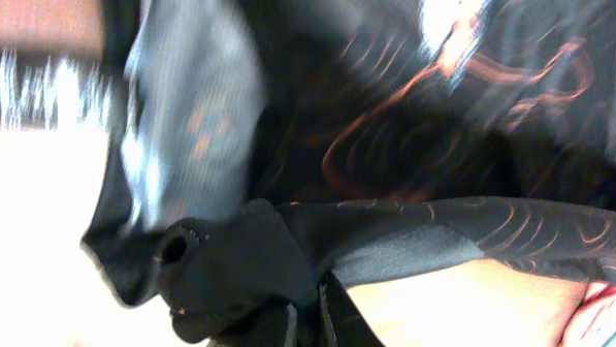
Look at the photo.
> Tell me if the spot at (334, 49) is beyond 10 cm from the camera. (yes/no)
yes
> The spot at (298, 68) is less than 9 cm from camera, true? (yes/no)
no
> Check whether the spot at (490, 115) lies at a greater depth than the spot at (58, 274). (yes/no)
yes
> Hey, which is nearer the camera, the spot at (27, 228) or the spot at (327, 58)? Tell me briefly.
I'd say the spot at (27, 228).
